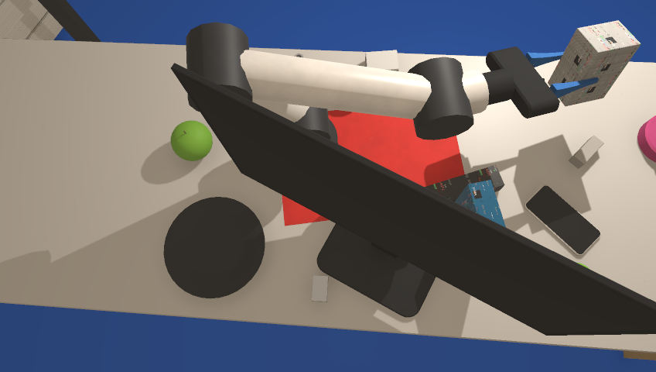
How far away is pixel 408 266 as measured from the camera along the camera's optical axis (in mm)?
932

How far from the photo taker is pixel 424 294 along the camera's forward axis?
3.001ft

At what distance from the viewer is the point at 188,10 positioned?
2.261m

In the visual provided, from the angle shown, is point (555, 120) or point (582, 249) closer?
point (582, 249)

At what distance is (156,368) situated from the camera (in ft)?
5.863

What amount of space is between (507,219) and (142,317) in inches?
57.19

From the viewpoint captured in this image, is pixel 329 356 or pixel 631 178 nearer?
pixel 631 178

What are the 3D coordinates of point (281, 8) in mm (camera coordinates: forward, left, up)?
(2238, 214, 821)

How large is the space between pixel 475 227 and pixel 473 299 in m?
0.459

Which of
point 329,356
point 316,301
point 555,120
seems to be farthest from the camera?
point 329,356

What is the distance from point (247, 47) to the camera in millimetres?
728

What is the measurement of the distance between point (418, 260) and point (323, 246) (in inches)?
8.82

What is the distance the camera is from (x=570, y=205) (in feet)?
3.130

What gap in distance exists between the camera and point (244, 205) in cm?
97.1

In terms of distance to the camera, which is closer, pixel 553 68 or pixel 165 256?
pixel 165 256

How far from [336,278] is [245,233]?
0.205 metres

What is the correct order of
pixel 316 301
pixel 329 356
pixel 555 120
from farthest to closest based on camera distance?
pixel 329 356 > pixel 555 120 > pixel 316 301

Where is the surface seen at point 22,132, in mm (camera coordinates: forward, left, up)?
(1071, 680, 118)

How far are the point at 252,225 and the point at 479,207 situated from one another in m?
0.437

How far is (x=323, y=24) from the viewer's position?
2.202 m

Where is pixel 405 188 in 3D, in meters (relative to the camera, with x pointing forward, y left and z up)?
(0.514, -0.083, -0.003)

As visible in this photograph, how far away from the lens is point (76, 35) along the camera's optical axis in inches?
80.83

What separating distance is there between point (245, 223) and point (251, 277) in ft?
0.368
